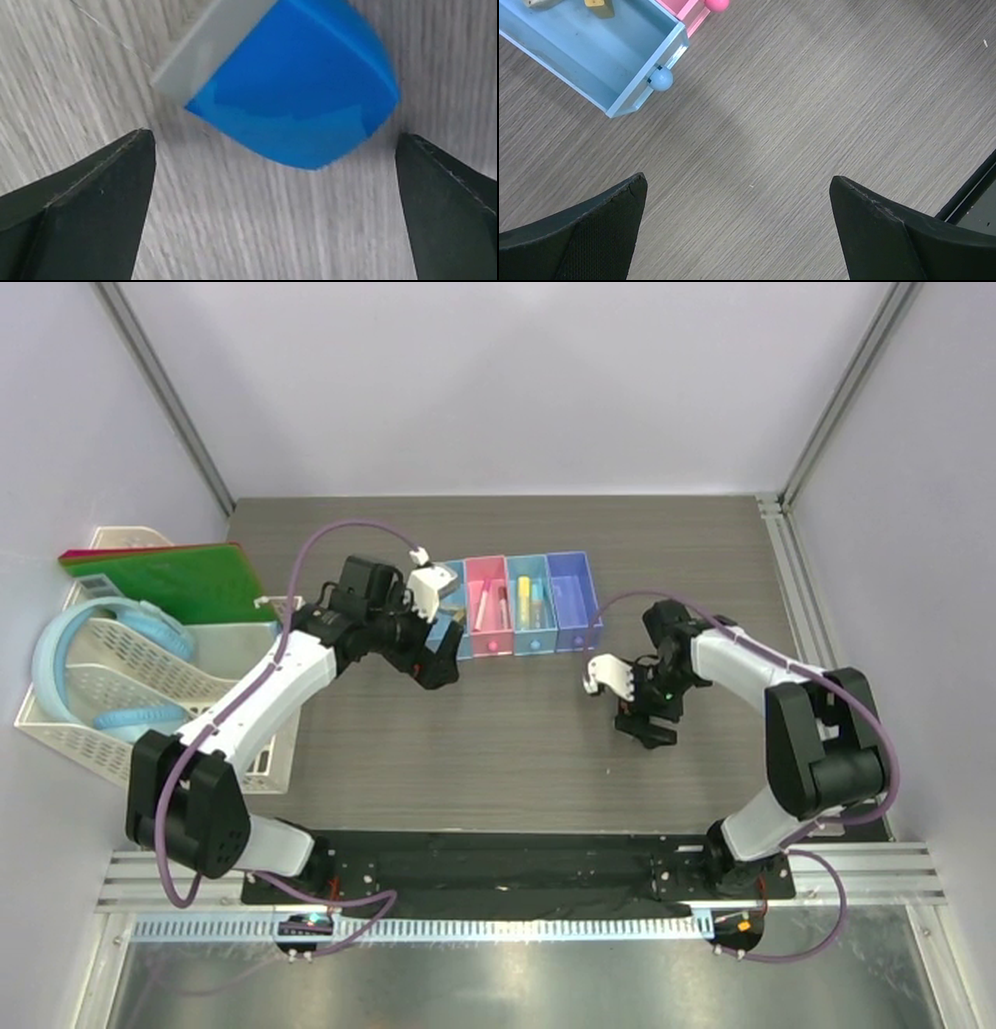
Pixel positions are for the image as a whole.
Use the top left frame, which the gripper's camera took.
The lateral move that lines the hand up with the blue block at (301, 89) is 0.7cm right.
